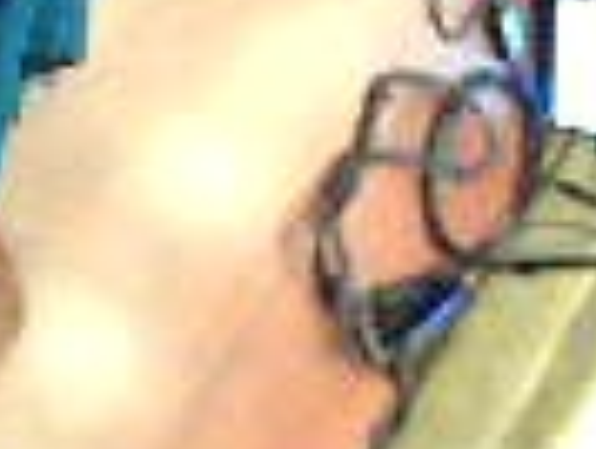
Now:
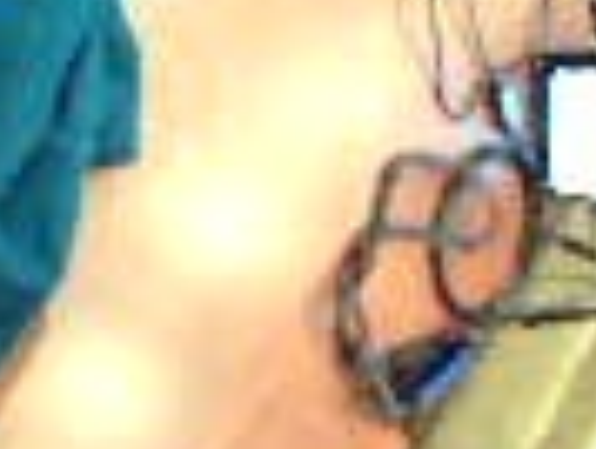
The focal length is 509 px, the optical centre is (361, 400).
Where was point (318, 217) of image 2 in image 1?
[297, 137]
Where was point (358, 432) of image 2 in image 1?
[339, 379]
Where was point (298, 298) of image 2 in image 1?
[272, 225]
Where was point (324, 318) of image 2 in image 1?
[302, 249]
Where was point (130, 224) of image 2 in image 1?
[82, 138]
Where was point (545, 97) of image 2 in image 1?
[549, 21]
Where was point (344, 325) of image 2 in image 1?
[324, 259]
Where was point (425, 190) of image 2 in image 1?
[416, 114]
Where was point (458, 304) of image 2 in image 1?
[449, 241]
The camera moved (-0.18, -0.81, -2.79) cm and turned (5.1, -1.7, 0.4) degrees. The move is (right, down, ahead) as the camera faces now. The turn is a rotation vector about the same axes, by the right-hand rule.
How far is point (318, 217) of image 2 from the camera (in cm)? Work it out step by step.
In image 1: (297, 137)
Lens distortion: too large to triangulate
Estimated depth ≈ 27.9 cm
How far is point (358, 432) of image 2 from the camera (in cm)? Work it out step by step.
In image 1: (339, 379)
Lens distortion: small
Corrected for the turn = (339, 379) rotated by (-5.1, 1.7, -0.4) degrees = (354, 424)
Parallax in y = 424 - 432 = -8 px, too small to triangulate
Estimated depth ≈ 38.2 cm
